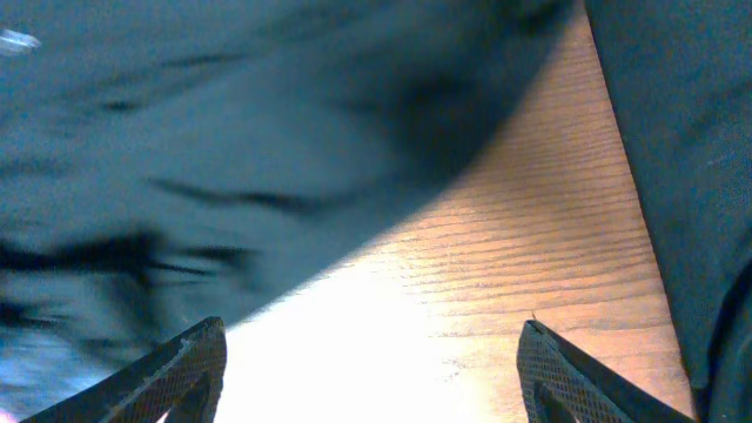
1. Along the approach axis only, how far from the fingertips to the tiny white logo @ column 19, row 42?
~19 cm
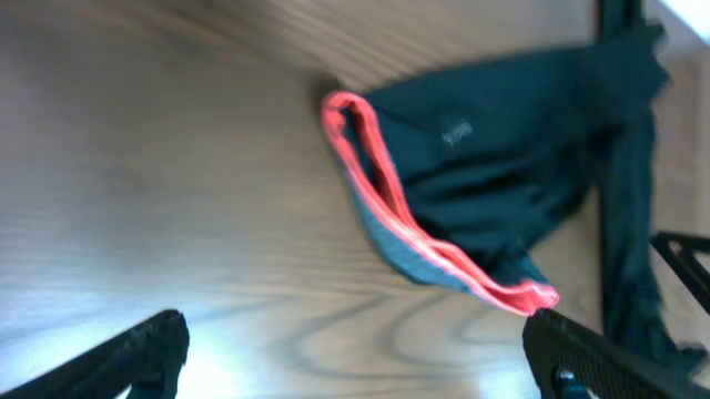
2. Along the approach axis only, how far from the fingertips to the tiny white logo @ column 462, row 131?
~31 cm
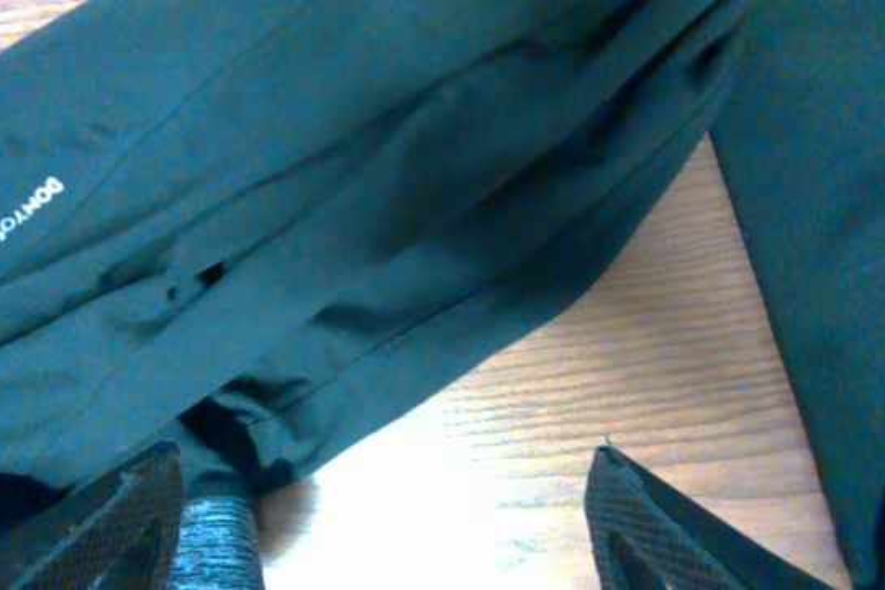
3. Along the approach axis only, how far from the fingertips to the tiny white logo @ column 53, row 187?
~16 cm
